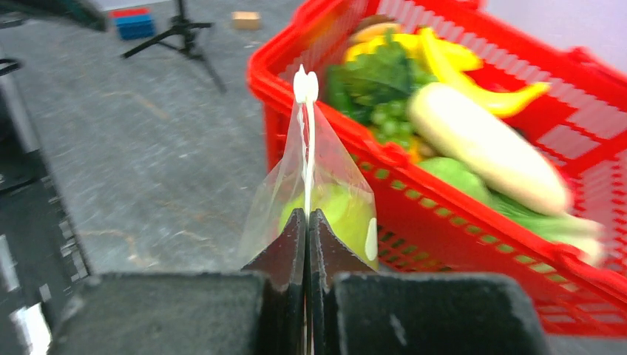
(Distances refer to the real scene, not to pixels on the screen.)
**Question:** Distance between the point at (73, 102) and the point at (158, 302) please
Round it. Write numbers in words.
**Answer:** fifty-nine centimetres

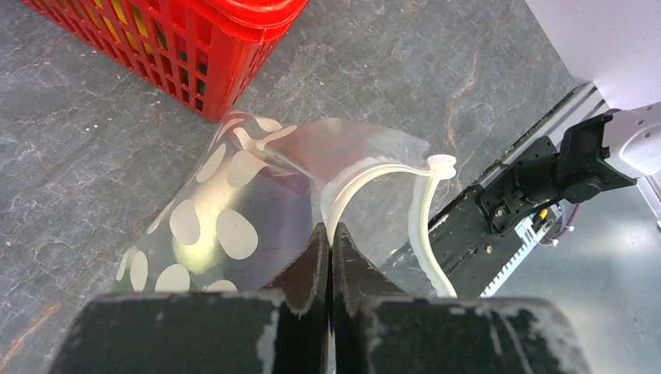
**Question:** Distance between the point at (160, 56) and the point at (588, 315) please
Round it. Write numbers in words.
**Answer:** sixty-six centimetres

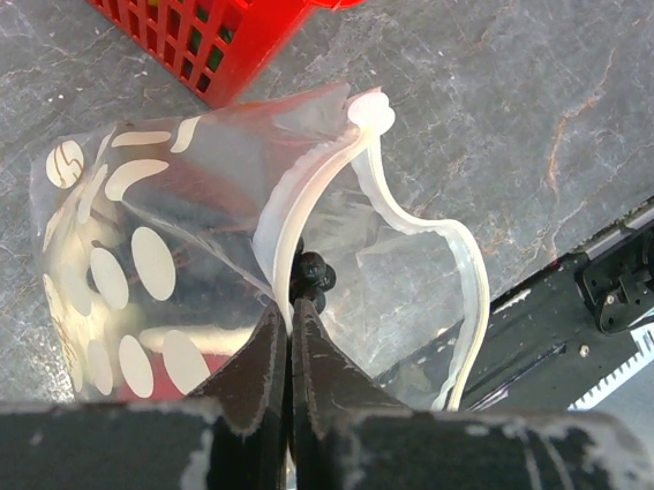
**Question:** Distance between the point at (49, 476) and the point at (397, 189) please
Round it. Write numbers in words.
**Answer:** forty-one centimetres

